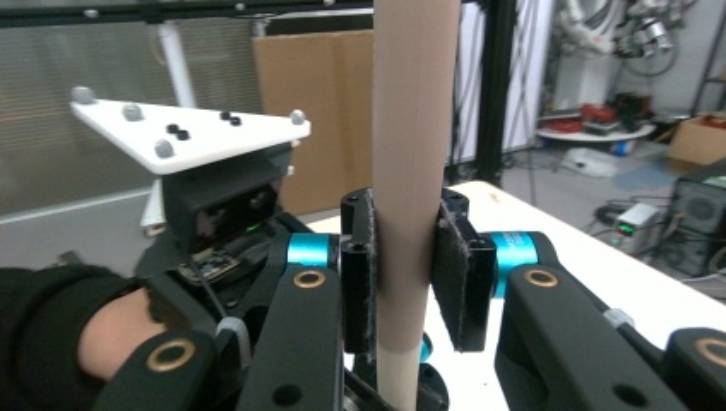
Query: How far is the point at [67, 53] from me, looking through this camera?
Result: 2.00 m.
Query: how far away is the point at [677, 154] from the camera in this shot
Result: 2.22 m.
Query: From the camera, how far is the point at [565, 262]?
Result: 0.48 m.
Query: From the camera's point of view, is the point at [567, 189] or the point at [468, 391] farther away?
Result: The point at [567, 189].
